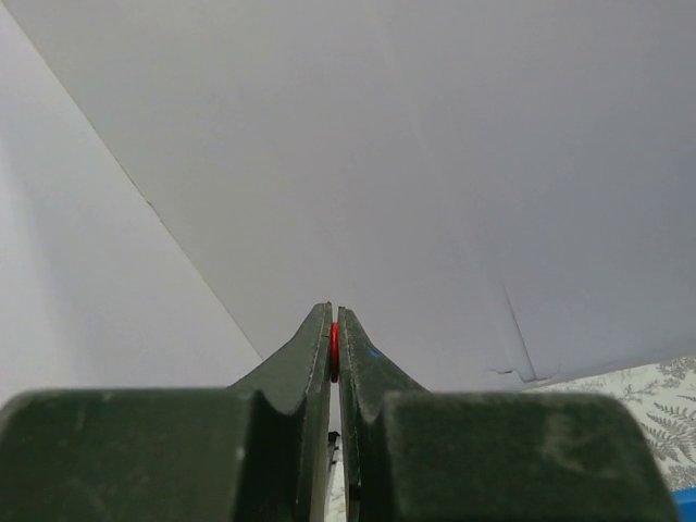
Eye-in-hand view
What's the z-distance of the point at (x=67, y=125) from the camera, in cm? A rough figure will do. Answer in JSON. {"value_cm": 52}
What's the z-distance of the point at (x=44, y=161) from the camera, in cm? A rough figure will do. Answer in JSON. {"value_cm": 48}
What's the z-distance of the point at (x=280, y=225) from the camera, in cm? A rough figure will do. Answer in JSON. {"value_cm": 60}
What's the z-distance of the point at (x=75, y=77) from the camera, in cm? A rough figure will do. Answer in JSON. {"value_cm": 54}
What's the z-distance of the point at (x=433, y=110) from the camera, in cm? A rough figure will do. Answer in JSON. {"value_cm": 50}
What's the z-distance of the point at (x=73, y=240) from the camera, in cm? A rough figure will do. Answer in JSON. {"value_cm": 48}
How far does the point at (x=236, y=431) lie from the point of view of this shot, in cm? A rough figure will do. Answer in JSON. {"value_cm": 3}
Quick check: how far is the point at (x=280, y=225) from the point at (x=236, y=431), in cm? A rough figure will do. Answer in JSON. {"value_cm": 58}
